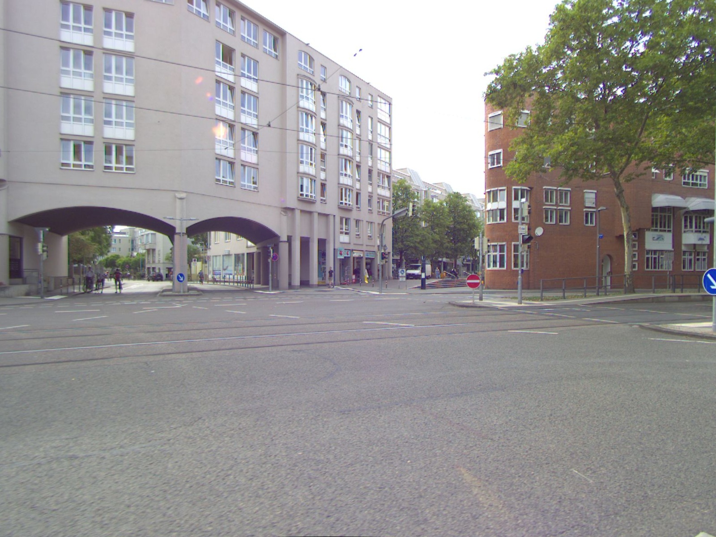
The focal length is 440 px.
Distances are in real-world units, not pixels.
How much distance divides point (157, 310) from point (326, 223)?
26340mm

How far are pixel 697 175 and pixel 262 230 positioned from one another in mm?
47899

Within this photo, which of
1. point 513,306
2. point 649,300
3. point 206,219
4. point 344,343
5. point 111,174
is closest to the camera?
point 344,343

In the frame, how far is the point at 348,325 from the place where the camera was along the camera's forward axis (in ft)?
37.0

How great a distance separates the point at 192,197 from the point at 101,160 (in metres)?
5.74

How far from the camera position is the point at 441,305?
1743cm

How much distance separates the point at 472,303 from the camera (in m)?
18.7

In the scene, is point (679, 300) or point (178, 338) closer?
point (178, 338)

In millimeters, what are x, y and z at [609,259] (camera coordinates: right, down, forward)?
(25142, -885, 45737)

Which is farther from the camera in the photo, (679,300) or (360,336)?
(679,300)

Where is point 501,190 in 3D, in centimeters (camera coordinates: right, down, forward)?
(1306, -682, 4119)

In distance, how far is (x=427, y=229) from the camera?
203ft

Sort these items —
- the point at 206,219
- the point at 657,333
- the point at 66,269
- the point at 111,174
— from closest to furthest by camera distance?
the point at 657,333 → the point at 111,174 → the point at 206,219 → the point at 66,269

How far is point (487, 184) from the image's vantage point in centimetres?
4215

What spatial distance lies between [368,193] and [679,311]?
34.5 metres

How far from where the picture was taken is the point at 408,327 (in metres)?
11.0

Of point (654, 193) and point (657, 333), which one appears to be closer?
point (657, 333)

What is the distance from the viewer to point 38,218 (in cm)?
2848

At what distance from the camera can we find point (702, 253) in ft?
168

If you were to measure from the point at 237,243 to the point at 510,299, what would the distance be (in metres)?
37.9

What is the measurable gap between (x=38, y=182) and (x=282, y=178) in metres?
17.1

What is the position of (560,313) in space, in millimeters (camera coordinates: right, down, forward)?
(6613, 1414, 14885)

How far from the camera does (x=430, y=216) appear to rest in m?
70.4
